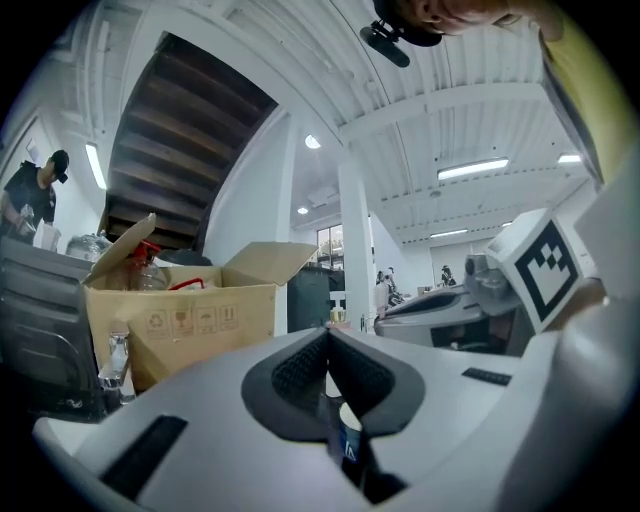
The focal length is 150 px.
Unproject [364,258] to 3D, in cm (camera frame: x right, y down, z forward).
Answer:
(40.3, 2.7, 139.1)

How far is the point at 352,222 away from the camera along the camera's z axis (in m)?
1.525

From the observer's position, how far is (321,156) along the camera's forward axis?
314.3cm

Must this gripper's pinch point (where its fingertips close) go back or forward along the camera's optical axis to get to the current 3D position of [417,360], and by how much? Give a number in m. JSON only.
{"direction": "back", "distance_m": 0.056}

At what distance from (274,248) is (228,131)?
4.462ft

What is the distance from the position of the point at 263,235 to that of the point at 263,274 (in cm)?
40.4

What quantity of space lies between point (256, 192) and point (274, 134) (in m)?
0.685

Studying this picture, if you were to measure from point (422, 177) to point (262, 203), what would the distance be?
2.638 metres

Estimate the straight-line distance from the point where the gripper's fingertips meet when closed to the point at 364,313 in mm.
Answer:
1332

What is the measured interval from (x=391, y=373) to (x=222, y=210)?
2.057m

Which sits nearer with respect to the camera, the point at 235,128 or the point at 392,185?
the point at 235,128

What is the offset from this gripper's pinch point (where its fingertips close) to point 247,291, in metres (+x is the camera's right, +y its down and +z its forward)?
(-0.216, 0.048, 0.284)

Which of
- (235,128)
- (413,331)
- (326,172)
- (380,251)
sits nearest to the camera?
(413,331)

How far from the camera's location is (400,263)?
5.395 meters

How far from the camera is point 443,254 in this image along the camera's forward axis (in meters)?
4.684

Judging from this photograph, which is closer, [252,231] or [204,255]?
[252,231]

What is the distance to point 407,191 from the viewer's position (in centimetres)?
261.1

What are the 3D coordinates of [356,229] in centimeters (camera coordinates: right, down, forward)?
(35.1, -26.4, 148.9)

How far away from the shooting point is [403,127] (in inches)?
53.17

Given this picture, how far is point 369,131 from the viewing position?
4.348ft

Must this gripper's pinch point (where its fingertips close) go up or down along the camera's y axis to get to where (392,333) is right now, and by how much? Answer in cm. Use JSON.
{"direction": "down", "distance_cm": 2.0}

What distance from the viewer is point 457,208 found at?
117.43 inches

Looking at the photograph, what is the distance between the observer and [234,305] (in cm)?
36.2

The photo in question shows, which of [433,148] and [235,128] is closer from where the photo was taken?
[235,128]

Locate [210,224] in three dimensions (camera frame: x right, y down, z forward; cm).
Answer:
(-157.8, -44.3, 184.3)

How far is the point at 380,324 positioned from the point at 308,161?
397.1cm

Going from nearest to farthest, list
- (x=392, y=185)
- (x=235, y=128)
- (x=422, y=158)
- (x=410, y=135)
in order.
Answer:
(x=235, y=128)
(x=410, y=135)
(x=422, y=158)
(x=392, y=185)
